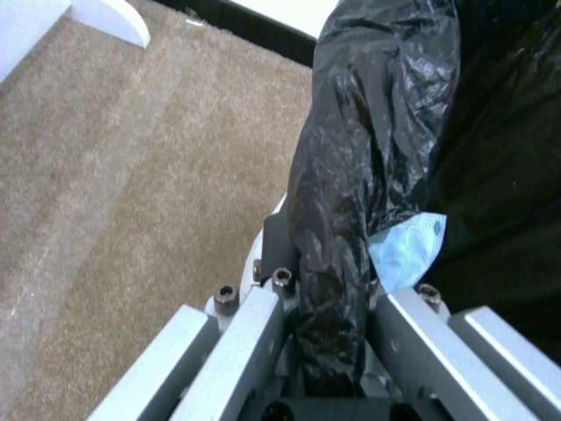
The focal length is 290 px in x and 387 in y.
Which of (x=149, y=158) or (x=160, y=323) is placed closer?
(x=160, y=323)

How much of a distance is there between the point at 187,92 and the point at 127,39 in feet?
0.45

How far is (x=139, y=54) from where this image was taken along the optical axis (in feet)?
1.68

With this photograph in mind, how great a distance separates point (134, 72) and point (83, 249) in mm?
253

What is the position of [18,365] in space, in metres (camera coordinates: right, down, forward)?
(-0.279, 0.124, 0.302)

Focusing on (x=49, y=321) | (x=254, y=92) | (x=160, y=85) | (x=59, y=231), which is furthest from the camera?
(x=254, y=92)

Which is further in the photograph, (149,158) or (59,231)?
(149,158)

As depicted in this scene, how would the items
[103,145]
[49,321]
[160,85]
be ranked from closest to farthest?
[49,321] → [103,145] → [160,85]

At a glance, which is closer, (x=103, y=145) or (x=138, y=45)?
(x=103, y=145)

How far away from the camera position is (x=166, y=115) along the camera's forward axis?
1.560 ft

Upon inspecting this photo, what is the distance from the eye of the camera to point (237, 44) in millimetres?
582

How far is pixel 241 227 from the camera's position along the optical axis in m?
0.43

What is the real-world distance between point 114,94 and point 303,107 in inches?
13.06

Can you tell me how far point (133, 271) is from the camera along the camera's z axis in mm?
367

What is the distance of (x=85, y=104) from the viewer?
444mm

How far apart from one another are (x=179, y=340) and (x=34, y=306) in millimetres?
364

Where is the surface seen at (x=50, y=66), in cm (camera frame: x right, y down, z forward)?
(-37.2, -17.6, 45.6)

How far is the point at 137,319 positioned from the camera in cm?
34.6

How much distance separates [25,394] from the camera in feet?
0.96

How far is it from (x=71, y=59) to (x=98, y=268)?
296 millimetres

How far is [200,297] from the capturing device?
0.37m

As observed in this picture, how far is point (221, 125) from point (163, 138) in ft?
0.31

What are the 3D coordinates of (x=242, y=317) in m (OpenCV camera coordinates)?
(-0.011, 0.023, 0.081)
